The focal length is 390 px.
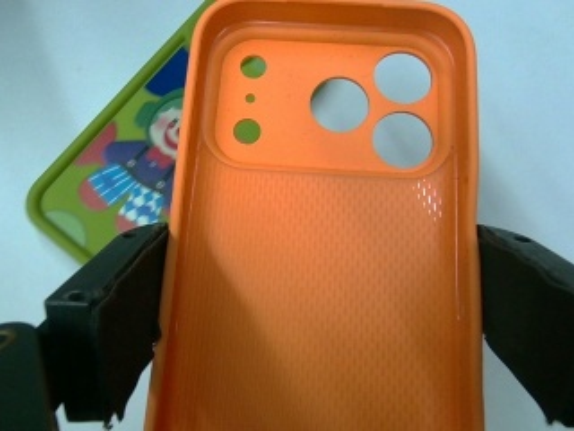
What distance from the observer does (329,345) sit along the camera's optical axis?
86 mm

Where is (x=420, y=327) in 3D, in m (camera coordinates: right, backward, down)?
(0.029, -0.086, 0.025)

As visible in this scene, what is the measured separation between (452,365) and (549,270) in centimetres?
3.1

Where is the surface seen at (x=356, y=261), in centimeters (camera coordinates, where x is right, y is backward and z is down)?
(1.6, -9.0, 1.0)

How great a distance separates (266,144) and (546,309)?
0.07 meters

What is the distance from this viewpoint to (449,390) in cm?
8.3

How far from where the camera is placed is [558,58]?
0.20 m

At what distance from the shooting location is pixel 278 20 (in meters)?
0.10

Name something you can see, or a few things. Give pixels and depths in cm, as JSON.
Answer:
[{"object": "orange phone case", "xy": [321, 250], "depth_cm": 9.1}]

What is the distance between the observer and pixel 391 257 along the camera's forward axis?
0.09 metres

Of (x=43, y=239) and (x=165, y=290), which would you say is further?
(x=43, y=239)

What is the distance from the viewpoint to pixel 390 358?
0.279 ft

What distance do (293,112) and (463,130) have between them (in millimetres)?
41

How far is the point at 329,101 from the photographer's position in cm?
19.5

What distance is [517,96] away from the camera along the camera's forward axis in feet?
0.64

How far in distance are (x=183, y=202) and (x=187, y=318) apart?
26 millimetres

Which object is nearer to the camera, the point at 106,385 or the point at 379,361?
the point at 106,385

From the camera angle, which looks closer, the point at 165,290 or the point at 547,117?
the point at 165,290
